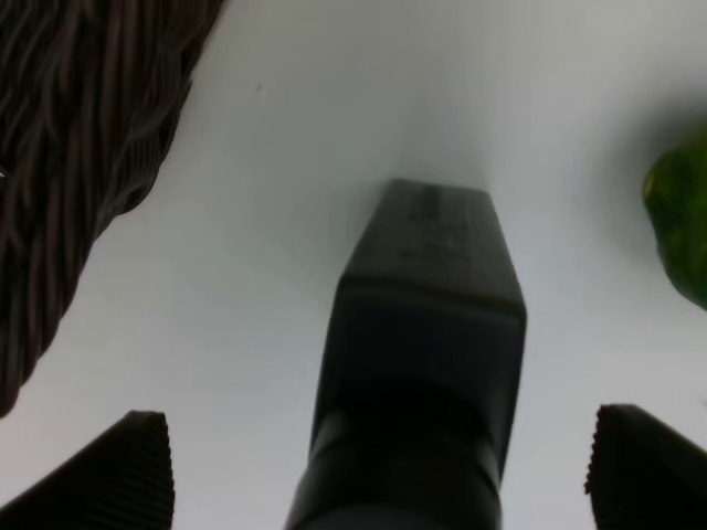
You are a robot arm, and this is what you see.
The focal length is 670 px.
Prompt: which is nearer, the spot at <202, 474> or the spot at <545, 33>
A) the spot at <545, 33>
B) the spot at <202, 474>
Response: A

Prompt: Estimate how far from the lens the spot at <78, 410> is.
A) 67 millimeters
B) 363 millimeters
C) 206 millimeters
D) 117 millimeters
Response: C

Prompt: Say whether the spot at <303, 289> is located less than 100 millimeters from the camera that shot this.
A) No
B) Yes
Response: A

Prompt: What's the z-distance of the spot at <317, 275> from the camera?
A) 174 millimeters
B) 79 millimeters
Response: A

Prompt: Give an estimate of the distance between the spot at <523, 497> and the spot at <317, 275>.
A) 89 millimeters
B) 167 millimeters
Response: A

